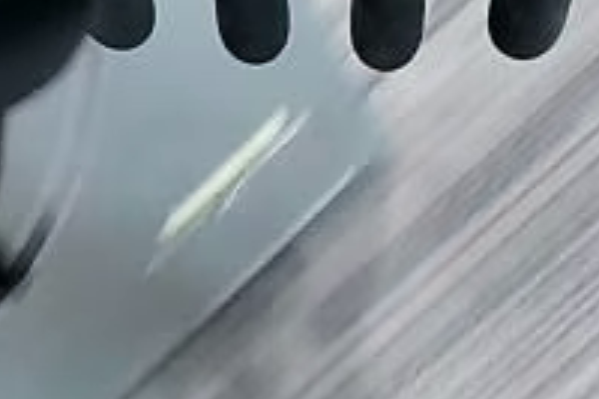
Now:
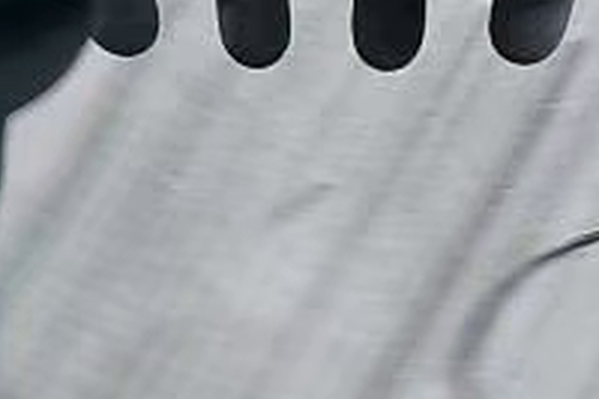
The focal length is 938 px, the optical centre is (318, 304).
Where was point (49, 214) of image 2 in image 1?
[445, 232]
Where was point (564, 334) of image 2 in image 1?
out of view
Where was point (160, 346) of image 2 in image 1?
out of view
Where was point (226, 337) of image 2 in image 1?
out of view
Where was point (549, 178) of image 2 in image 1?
out of view
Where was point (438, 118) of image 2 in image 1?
out of view
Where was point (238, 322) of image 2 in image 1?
out of view
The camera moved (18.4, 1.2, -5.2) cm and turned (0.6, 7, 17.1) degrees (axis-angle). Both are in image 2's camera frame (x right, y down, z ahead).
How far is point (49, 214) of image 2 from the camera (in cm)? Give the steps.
In image 1: (445, 232)
Lens distortion: small
With the camera's turn undone = (445, 232) rotated by (-0.6, -7, -17.1) degrees = (306, 225)
Parallax in x = 306 - 49 = 257 px
Pixels from centre = 306 - 318 = -12 px
Depth = (focal length * move right - pixels from centre * move ahead) / parallax = (938 * 18.4 - (-12) * (-5.2)) / 257 = (17259.2 - 62.4) / 257 = 17196.8 / 257 = 66.9 cm
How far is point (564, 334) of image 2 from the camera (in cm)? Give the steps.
In image 1: out of view, so can't triangulate
Depth ≈ 58.1 cm
